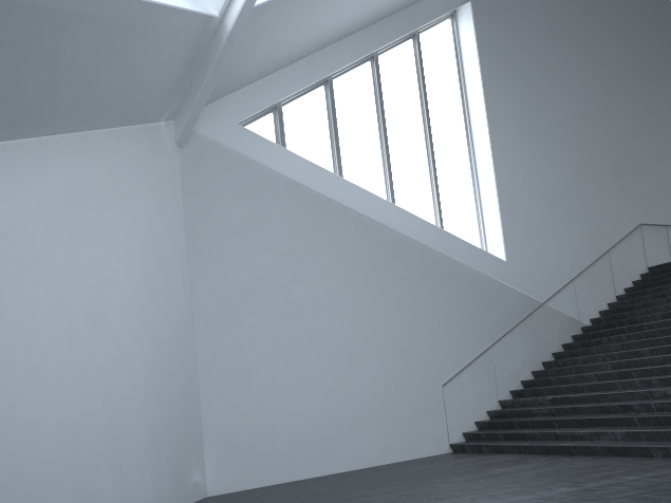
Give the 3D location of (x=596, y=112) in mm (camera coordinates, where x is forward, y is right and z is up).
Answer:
(22833, 6437, 3428)

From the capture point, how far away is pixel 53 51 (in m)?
9.76

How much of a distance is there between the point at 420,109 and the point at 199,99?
6.52 meters

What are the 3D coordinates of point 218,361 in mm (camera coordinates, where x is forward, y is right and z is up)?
(15088, -1870, -1764)

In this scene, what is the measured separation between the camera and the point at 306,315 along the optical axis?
1633 centimetres

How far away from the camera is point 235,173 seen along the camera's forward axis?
15965mm

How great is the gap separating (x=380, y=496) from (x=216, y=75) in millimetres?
6784

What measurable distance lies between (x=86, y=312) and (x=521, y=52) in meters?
13.6

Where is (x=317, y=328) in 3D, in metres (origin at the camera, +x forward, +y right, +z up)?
(16.41, -0.31, -1.34)

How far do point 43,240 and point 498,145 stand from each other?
40.2 feet

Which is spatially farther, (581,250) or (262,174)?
(581,250)

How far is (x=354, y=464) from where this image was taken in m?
16.4

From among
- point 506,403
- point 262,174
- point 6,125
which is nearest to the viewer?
point 6,125

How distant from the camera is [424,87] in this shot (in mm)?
19948

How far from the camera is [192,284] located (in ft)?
49.4

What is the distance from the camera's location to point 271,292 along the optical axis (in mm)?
15964

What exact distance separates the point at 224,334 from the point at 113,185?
3.74 meters

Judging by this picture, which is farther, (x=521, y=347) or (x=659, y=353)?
(x=521, y=347)

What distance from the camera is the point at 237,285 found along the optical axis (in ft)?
51.1

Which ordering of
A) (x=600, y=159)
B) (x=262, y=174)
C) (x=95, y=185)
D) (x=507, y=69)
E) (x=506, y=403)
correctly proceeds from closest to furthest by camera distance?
(x=95, y=185) < (x=262, y=174) < (x=506, y=403) < (x=507, y=69) < (x=600, y=159)

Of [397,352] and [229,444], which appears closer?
[229,444]

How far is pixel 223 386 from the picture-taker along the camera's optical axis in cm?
1506

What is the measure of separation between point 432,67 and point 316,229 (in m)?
5.67
